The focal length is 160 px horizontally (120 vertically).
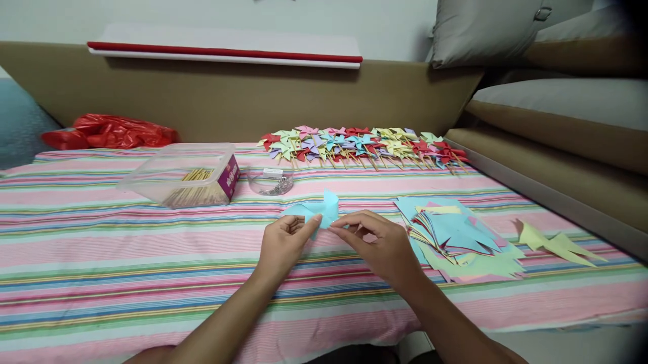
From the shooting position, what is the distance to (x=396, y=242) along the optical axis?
182mm

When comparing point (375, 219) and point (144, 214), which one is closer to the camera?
point (375, 219)

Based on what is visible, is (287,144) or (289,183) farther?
(287,144)

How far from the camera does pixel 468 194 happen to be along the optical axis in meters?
0.456

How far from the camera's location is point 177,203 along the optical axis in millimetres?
369

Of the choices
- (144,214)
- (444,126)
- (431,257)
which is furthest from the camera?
(444,126)

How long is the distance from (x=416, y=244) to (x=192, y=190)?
0.528 m

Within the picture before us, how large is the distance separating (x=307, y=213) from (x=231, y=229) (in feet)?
0.599

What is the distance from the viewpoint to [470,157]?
56.4 cm

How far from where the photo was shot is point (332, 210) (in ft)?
0.876

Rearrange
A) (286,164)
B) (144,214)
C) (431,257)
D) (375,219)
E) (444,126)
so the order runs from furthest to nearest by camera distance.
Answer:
1. (444,126)
2. (286,164)
3. (144,214)
4. (431,257)
5. (375,219)

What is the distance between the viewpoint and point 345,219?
21.7 cm

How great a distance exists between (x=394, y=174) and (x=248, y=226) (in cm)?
45.3

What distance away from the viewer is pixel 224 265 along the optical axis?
27.3 centimetres

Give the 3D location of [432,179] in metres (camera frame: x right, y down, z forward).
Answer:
(0.348, -0.012, 0.489)

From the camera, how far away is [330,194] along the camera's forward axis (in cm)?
27.9

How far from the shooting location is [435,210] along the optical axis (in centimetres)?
38.4

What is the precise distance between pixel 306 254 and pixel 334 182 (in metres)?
0.251

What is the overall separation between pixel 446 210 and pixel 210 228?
0.526m

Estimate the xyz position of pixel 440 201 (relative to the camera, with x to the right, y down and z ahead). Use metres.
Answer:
(0.320, 0.063, 0.421)

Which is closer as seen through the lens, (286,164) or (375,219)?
(375,219)

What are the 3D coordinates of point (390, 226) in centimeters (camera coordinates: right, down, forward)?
(8.7, 6.9, 19.1)

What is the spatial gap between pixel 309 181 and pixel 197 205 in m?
0.280
